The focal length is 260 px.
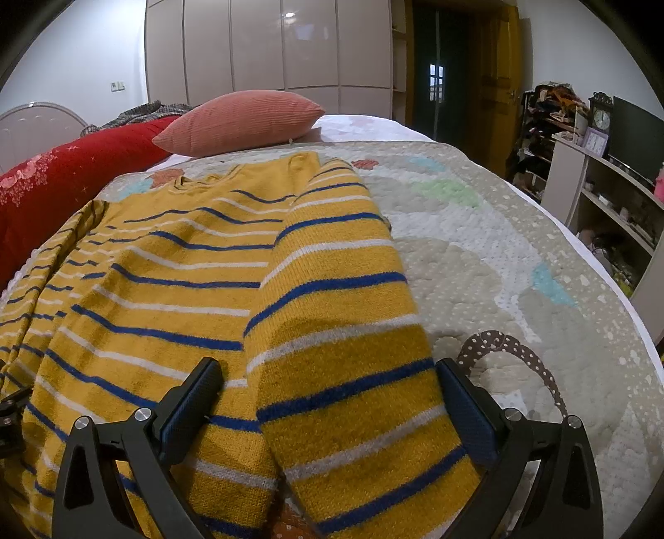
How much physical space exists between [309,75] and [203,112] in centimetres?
163.1

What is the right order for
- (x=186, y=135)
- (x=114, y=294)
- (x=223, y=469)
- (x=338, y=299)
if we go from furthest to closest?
(x=186, y=135) > (x=114, y=294) > (x=338, y=299) > (x=223, y=469)

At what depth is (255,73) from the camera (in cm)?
143.8

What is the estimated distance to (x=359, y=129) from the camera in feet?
2.225

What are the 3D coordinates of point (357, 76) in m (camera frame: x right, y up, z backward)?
(0.238, 1.651, -1.496)

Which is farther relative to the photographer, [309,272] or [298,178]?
[298,178]

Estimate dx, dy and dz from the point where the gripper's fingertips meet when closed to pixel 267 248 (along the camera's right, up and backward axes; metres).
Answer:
(-0.042, 0.062, -0.042)

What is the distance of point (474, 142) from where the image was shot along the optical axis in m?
2.177

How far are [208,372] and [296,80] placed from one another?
219.1cm

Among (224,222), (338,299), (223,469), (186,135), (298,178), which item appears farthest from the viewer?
(186,135)

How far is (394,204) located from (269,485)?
0.245 m

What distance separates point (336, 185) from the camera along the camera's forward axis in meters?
0.162

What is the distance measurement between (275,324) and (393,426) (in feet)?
0.189

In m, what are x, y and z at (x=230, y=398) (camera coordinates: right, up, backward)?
(-0.040, -0.047, -0.093)

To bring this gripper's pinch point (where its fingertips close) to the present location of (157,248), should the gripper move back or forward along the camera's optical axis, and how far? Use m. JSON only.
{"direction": "forward", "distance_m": 0.032}

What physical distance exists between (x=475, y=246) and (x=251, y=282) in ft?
0.564

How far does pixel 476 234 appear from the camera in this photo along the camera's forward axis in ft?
0.633

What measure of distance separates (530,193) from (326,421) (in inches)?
92.48

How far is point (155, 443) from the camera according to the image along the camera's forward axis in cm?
5.4

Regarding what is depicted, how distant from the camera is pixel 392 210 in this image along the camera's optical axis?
228 millimetres

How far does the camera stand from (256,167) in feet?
1.054

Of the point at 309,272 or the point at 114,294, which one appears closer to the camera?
the point at 309,272

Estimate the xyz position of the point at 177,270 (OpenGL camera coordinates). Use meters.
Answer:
(-0.106, 0.011, -0.157)

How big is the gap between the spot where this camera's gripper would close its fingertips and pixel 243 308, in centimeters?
5.2

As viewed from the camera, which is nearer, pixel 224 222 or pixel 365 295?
pixel 365 295

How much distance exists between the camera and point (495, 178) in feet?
1.058

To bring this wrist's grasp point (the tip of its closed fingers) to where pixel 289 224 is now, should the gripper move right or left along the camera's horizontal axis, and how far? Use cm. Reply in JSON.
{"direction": "left", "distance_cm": 2.2}
